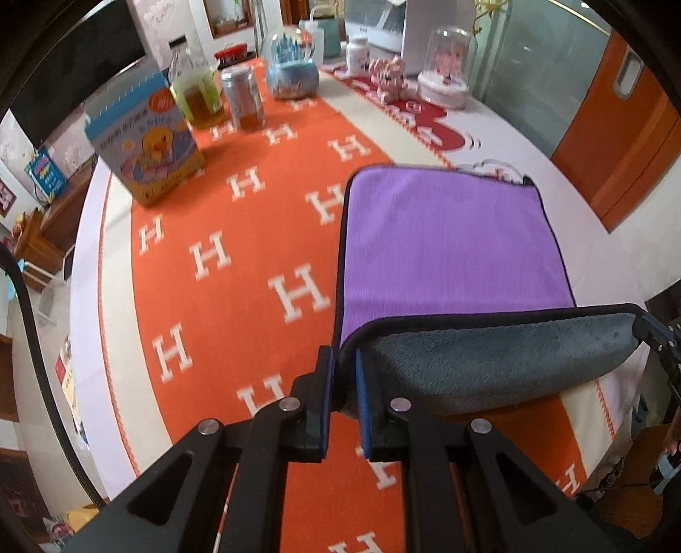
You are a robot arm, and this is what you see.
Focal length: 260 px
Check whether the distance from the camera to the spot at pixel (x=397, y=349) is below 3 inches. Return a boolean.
False
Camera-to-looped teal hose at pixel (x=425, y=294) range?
Not in the image
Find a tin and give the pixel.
(x=244, y=99)
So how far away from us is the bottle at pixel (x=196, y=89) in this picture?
11.7 inches
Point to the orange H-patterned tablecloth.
(x=238, y=264)
